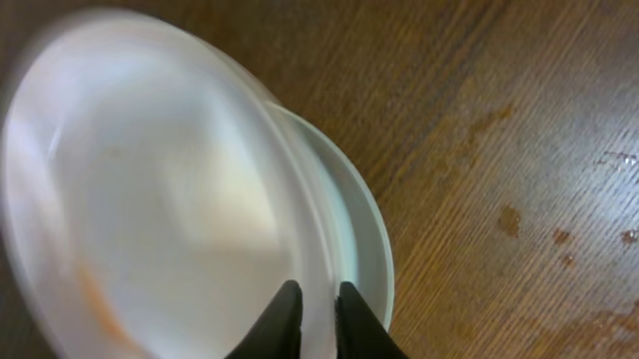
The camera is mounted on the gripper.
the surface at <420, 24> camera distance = 168 mm
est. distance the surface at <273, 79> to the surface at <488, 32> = 115 mm
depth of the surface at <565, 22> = 152 mm
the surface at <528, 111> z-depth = 157 mm
